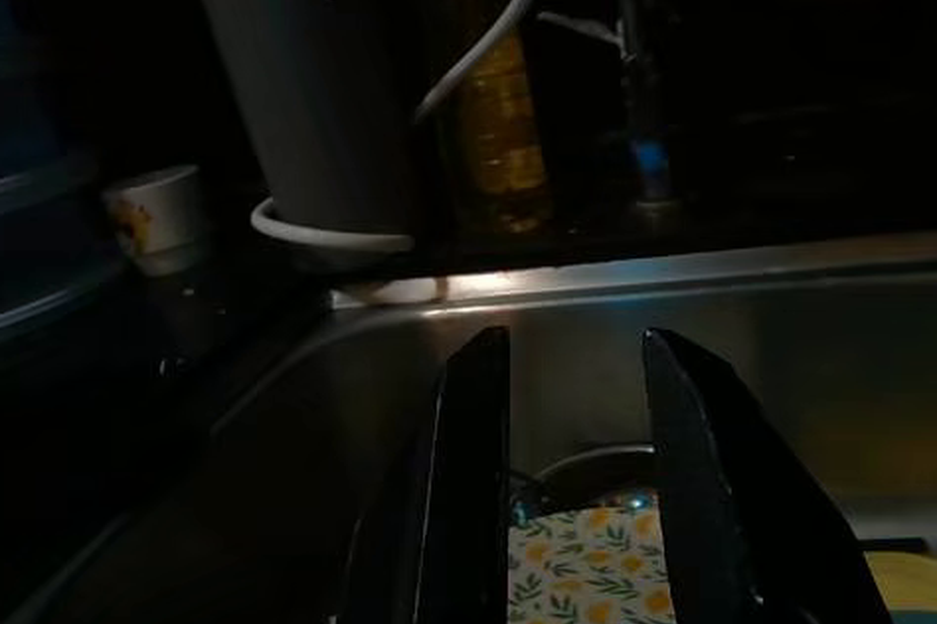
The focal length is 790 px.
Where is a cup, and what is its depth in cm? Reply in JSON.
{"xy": [157, 206], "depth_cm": 69.0}
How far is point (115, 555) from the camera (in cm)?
39.7
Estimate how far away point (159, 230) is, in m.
0.70
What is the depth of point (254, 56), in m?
0.56
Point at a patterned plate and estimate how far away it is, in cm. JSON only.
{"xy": [592, 621], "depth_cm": 43.4}
